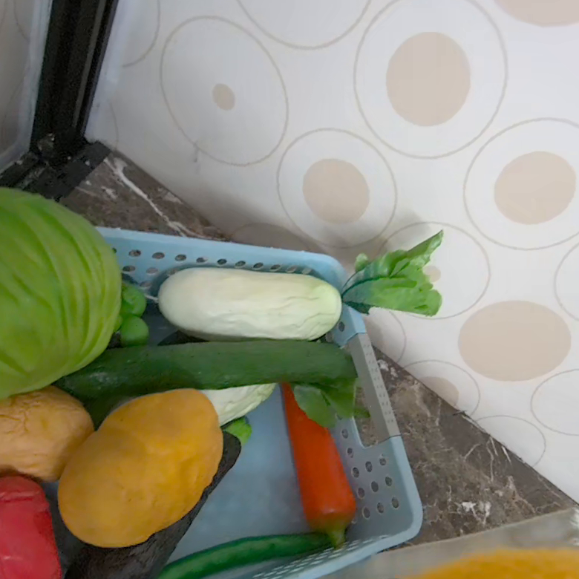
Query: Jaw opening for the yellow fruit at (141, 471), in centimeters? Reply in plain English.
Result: Probably around 6.0 cm.
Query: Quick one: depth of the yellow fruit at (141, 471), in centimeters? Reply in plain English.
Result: 23.9 cm from the camera.
